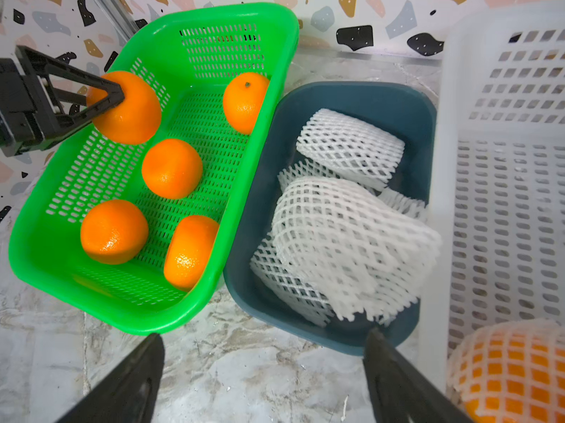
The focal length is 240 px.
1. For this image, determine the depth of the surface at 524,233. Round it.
roughly 24 cm
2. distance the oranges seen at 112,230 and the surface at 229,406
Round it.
roughly 22 cm
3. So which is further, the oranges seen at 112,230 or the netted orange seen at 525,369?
the oranges
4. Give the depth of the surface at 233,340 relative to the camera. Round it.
roughly 25 cm
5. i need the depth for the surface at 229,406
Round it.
roughly 23 cm
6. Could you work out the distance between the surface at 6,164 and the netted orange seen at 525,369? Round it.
roughly 77 cm
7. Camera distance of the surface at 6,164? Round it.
roughly 43 cm
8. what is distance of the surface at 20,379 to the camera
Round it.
roughly 28 cm
